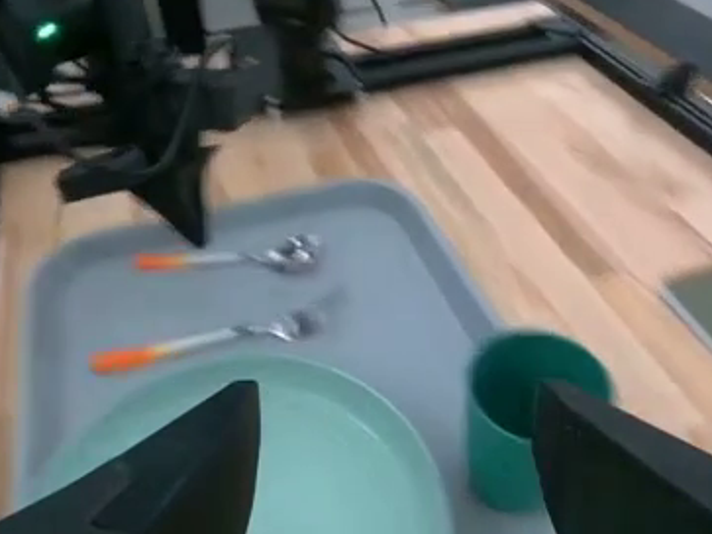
Which side of the cup, right or left from the camera's view, can a gripper come in from sideways with no risk of bumping the orange handle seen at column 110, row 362?
Options: right | left
right
If a tool sits on the left side of the cup in the camera's view and pushes it sideways, will the cup move away from the gripper?
Options: no | yes
yes
Someone who gets it right says the orange handle is on which side of the gripper in the camera view, left or right?
Options: right | left
left
